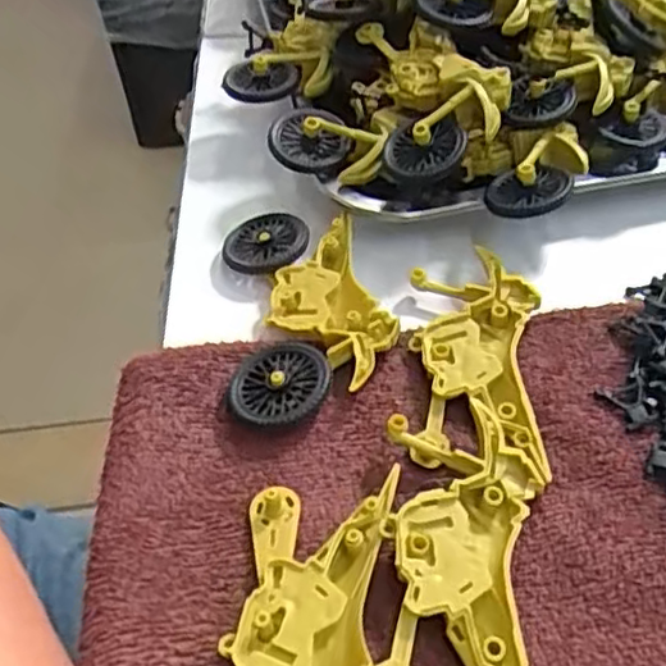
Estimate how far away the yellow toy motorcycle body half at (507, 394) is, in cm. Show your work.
Endpoints: (415, 269), (546, 470)
Physical size ≈ 9.2 cm
Size in the image = √((546 − 415)² + (470 − 269)²) = 240 px
Focal length ≈ 780 px
Depth = focal length × physical size / size in the image = 780 × 9.2 / 240 = 29.9 cm
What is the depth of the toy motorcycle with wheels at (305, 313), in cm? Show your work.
Endpoints: (347, 213), (239, 420)
Physical size ≈ 9.5 cm
Size in the image = √((347 − 239)² + (420 − 213)²) = 233 px
Depth = focal length × physical size / size in the image = 780 × 9.5 / 233 = 31.8 cm
